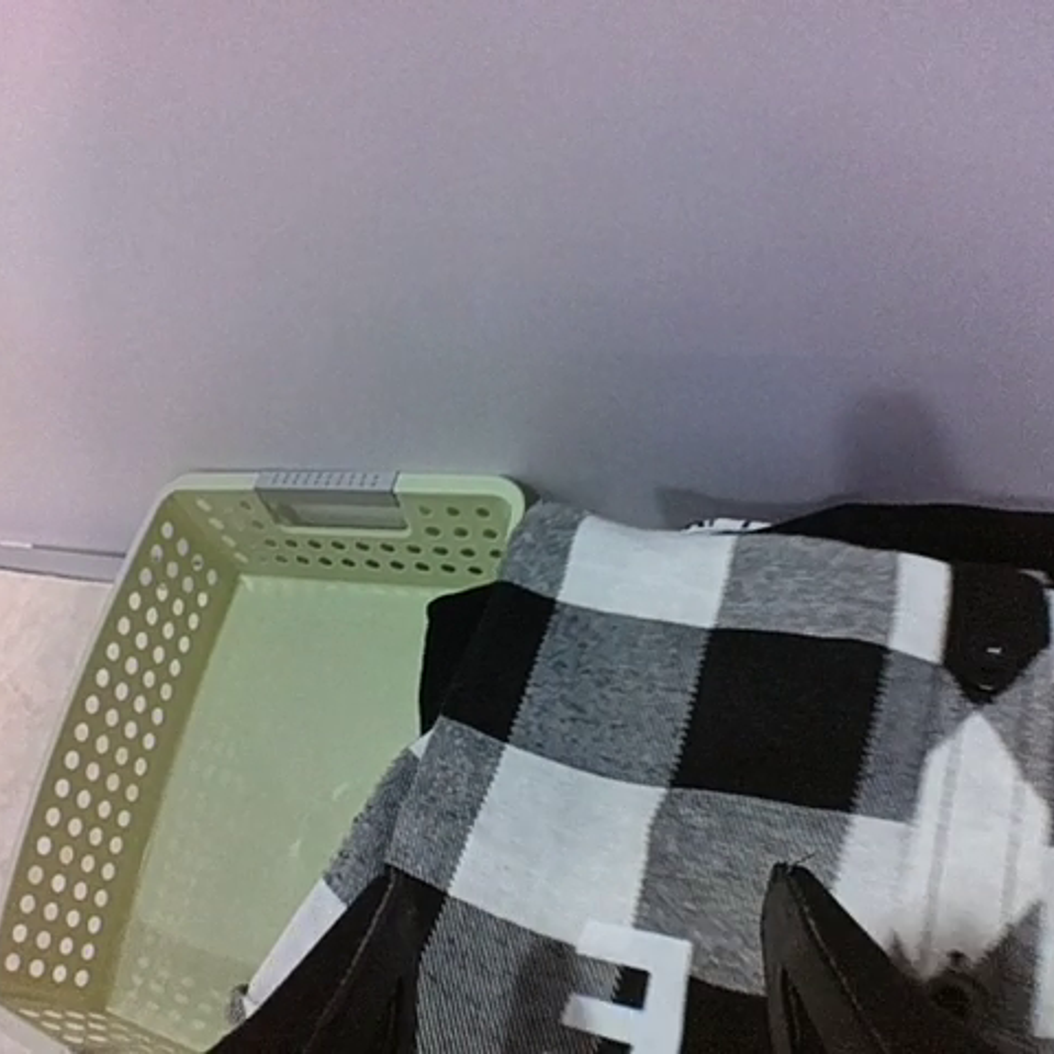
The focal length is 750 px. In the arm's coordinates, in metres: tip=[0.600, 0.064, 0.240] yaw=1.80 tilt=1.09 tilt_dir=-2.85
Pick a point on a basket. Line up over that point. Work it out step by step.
Basket: pixel (242, 703)
Where the gripper would land: (612, 935)
Gap right in the image ≈ -0.213 m
Gap up in the image ≈ 0.138 m
Image right, in the arm's axes = (cos(yaw), sin(yaw)) = (cos(1.80), sin(1.80)) = (-0.227, 0.974)
Image up, in the arm's axes = (-sin(yaw), cos(yaw)) = (-0.974, -0.227)
Move = gap right · image right + gap up · image up = -0.213 · (-0.227, 0.974) + 0.138 · (-0.974, -0.227) = (-0.086, -0.239) m
Target = tip + move = (0.600, 0.064) + (-0.086, -0.239) = (0.514, -0.175) m
Length of the move = √((-0.086)² + (-0.239)²) = 0.254 m
Lined up to begin with (within 0.02 m)? 0.254 ≥ 0.02, so no
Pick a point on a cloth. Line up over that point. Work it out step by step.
Cloth: pixel (1024, 780)
Where the gripper would land: (612, 935)
Gap right in the image ≈ 0.081 m
Gap up in the image ≈ 0.018 m
Image right, in the arm's axes = (cos(yaw), sin(yaw)) = (cos(1.80), sin(1.80)) = (-0.227, 0.974)
Image up, in the arm's axes = (-sin(yaw), cos(yaw)) = (-0.974, -0.227)
Move = gap right · image right + gap up · image up = 0.081 · (-0.227, 0.974) + 0.018 · (-0.974, -0.227) = (-0.036, 0.075) m
Target = tip + move = (0.600, 0.064) + (-0.036, 0.075) = (0.564, 0.139) m
Length of the move = √((-0.036)² + 0.075²) = 0.083 m
Lined up to begin with (within 0.02 m)? 0.083 ≥ 0.02, so no
